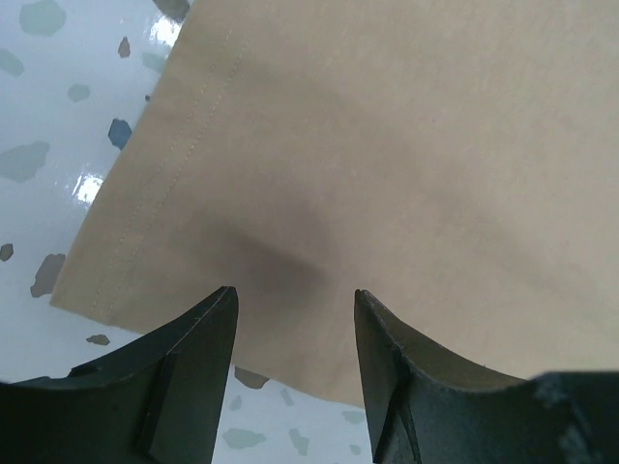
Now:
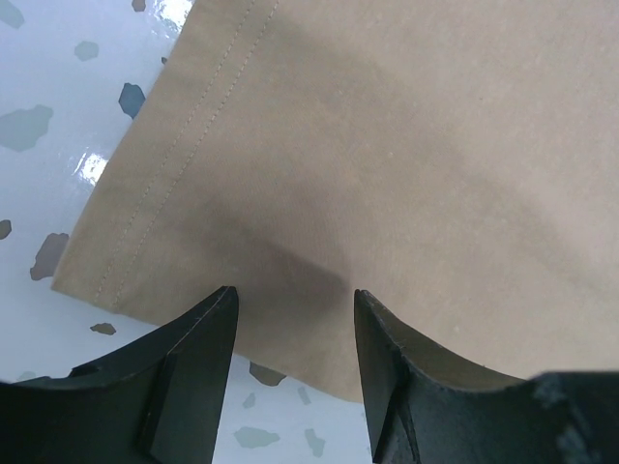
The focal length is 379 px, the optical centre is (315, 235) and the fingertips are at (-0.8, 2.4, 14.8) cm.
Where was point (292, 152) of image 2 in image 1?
[266, 173]
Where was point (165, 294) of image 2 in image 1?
[155, 305]
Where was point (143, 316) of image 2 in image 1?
[135, 327]
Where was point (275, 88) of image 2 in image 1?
[247, 119]
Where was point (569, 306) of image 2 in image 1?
[529, 306]
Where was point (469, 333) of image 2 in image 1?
[439, 333]
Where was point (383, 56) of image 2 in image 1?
[343, 87]
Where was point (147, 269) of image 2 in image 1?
[138, 282]
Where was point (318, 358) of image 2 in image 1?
[299, 361]
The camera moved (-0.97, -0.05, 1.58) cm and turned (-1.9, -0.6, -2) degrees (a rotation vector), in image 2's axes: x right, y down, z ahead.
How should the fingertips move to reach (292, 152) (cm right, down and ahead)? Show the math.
In image 1: (266, 173)
Lens distortion: small
Corrected for the turn = (266, 173) rotated by (1.9, 0.6, 2) degrees = (272, 158)
Disparity in x = 272 - 292 = -20 px
Pixels from centre = 272 - 315 = -43 px
Depth = (focal length * move right - pixels from centre * move ahead) / disparity = (379 * (-0.97) - (-43) * 1.58) / (-20) = (-367.63 - (-67.94)) / (-20) = -299.69 / (-20) = 15.0 cm
Right of the camera = (x - centre x) * depth / focal length = (292 - 315) * 15.0 / 379 = -0.9 cm
Down from the camera = (y - centre y) * depth / focal length = (152 - 235) * 15.0 / 379 = -3.3 cm
From the fingertips = (right, down, depth) - fingertips = (-0.9, -3.3, 15.0) - (-0.8, 2.4, 14.8) = (-0.1, -5.7, 0.2) cm
Would closing now pinch that exact spot? no
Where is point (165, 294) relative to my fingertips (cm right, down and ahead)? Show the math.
In image 1: (155, 305)
Lens distortion: small
Corrected for the turn = (155, 305) rotated by (1.9, 0.6, 2) degrees = (158, 286)
Disparity in y = 286 - 294 = -8 px, too small to triangulate
Depth by eye ~ 14.6 cm
Right of the camera = (x - centre x) * depth / focal length = (165 - 315) * 14.6 / 379 = -5.8 cm
Down from the camera = (y - centre y) * depth / focal length = (294 - 235) * 14.6 / 379 = 2.3 cm
From the fingertips = (right, down, depth) - fingertips = (-5.8, 2.3, 14.6) - (-0.8, 2.4, 14.8) = (-5.0, -0.1, -0.2) cm
Would closing now pinch that exact spot? no
